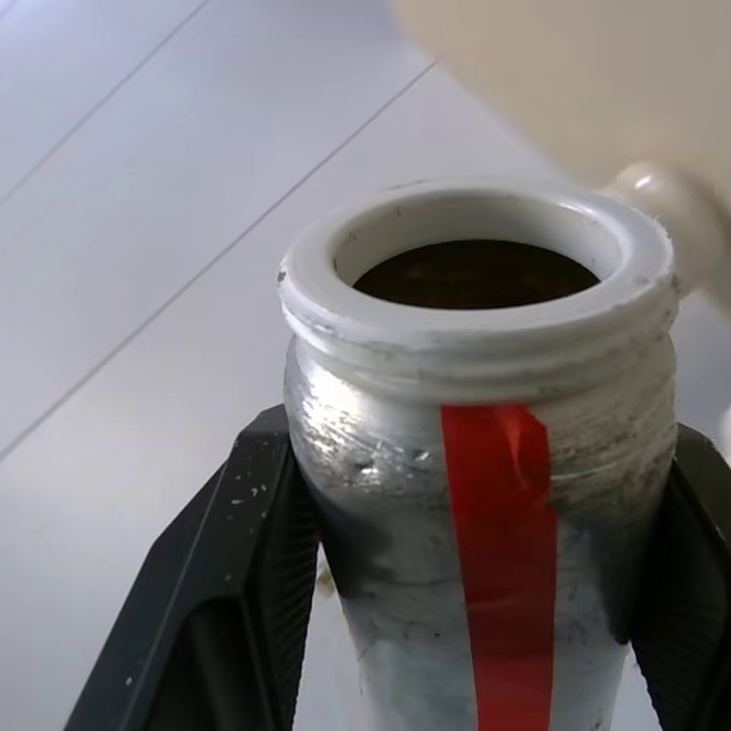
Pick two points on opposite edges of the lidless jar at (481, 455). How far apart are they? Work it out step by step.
Actual span ≈ 4.2 cm
Endpoints: (296, 455), (672, 455)
Span in pixels = 672 - 296 = 376 px
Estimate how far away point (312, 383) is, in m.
0.063
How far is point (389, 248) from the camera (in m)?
0.072
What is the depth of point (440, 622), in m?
0.069
